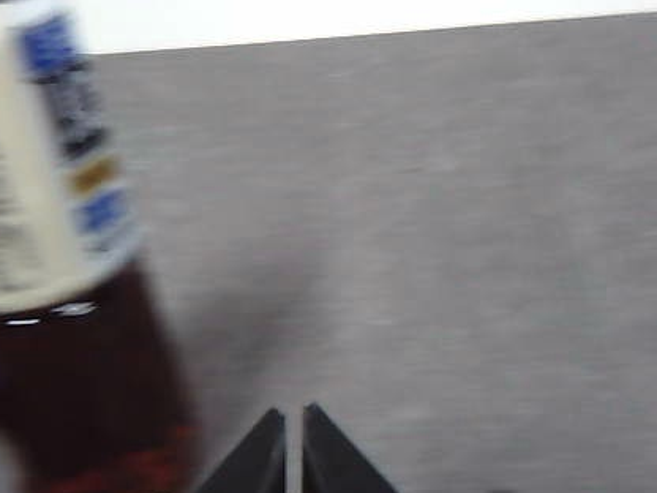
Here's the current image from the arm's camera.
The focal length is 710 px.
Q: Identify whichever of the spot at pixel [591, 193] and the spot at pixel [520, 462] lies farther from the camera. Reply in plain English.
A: Looks like the spot at pixel [591, 193].
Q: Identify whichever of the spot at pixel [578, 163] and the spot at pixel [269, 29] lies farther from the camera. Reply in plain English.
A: Looks like the spot at pixel [269, 29].
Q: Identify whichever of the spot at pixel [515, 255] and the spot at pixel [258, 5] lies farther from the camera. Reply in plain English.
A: Looks like the spot at pixel [258, 5].
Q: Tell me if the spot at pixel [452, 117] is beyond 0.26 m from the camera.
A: yes
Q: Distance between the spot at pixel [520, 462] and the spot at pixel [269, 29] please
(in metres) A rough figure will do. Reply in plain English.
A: Around 0.52 m.
